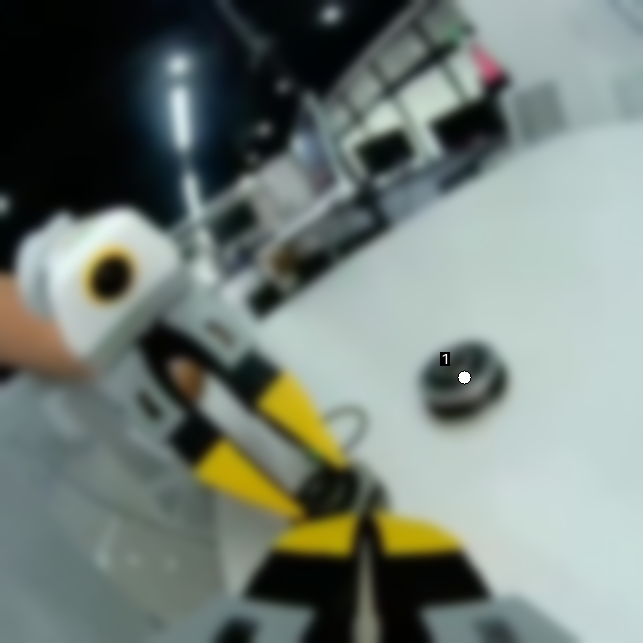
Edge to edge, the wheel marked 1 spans 4.2 centimetres.
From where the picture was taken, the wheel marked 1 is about 15.8 centimetres away.
